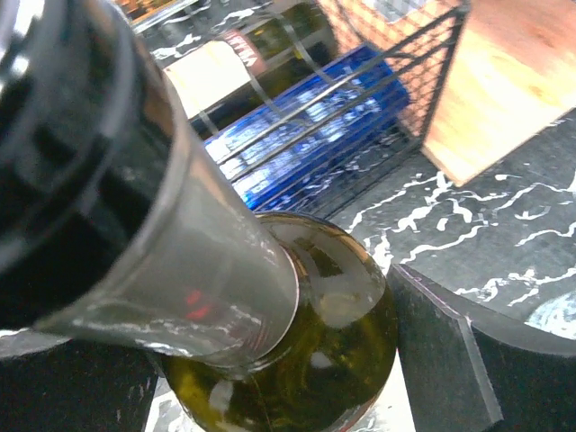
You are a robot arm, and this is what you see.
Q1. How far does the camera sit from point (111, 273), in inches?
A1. Approximately 1.7 inches

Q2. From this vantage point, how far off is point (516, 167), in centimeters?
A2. Approximately 33.0 centimeters

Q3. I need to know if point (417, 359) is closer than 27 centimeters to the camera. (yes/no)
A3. Yes

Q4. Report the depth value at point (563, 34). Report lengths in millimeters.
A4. Approximately 365 millimeters

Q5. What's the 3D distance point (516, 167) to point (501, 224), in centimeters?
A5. Approximately 5.6 centimeters

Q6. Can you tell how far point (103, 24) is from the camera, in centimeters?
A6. Approximately 3.8 centimeters

